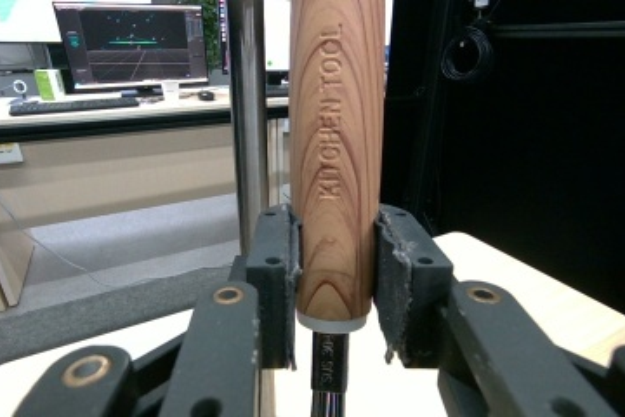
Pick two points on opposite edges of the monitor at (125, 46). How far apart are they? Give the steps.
True size ≈ 59.8 cm
Edge pixels: (66, 46), (203, 46)
Size in pixels = 203 - 66 = 137 px
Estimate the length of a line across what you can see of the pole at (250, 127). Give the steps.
True size ≈ 1.7 cm
Edge pixels: (233, 127), (266, 127)
Size in pixels = 266 - 233 = 33 px
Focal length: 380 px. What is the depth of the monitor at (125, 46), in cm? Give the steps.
Distance from the camera = focal length * true size / size in pixels = 380 * 59.8 / 137 = 165.9 cm
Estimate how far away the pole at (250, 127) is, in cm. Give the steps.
Distance from the camera = focal length * true size / size in pixels = 380 * 1.7 / 33 = 19.6 cm
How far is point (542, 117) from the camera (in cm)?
119.6
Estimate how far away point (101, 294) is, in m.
1.62
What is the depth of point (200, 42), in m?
1.87
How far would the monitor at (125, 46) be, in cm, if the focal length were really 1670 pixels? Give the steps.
Distance from the camera = focal length * true size / size in pixels = 1670 * 59.8 / 137 = 728.9 cm
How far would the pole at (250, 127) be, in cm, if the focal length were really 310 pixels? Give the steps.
Distance from the camera = focal length * true size / size in pixels = 310 * 1.7 / 33 = 16.0 cm
